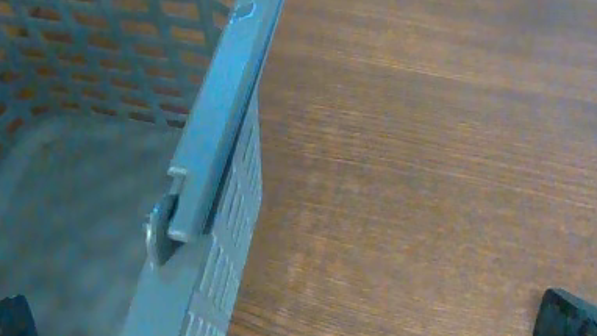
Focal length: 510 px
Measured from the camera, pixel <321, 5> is 532 millimeters away.
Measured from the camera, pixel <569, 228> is 419 millimeters away.
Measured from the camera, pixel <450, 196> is 437 millimeters away.
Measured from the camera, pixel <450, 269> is 413 millimeters away.
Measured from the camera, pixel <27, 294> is 402 millimeters away.
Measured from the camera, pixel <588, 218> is 421 millimeters away.
